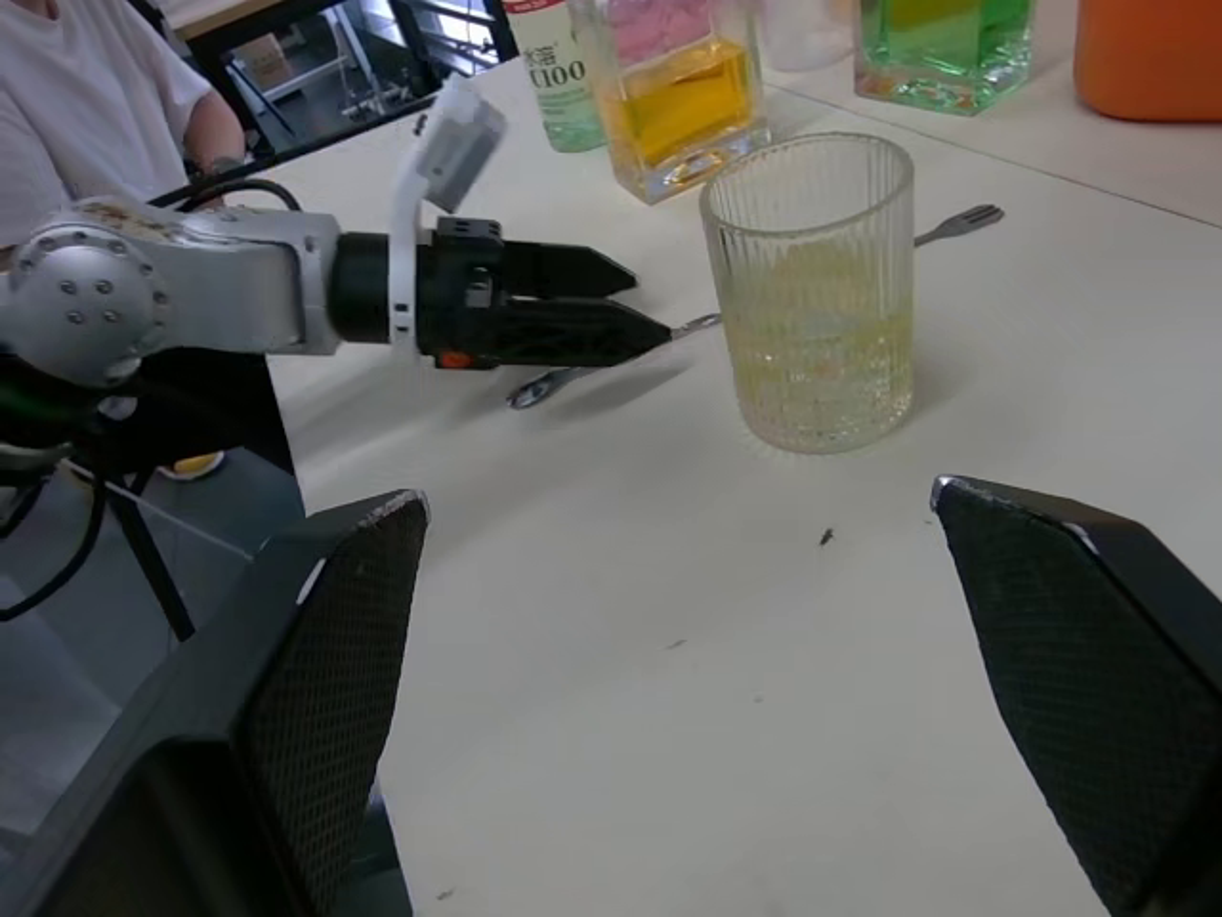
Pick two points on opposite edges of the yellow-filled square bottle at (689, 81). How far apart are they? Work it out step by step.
Real span ≈ 9.7 cm
Endpoints: (596, 106), (757, 63)
Span in pixels = √((757 − 596)² + (106 − 63)²) = 167 px
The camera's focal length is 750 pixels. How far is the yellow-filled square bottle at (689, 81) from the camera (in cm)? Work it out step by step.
Depth = focal length × real span / span in pixels = 750 × 9.7 / 167 = 43.6 cm
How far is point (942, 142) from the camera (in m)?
0.43
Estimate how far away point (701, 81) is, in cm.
42.8
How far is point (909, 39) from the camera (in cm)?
44.1
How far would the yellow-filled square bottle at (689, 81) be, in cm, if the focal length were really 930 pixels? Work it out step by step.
Depth = focal length × real span / span in pixels = 930 × 9.7 / 167 = 54.0 cm
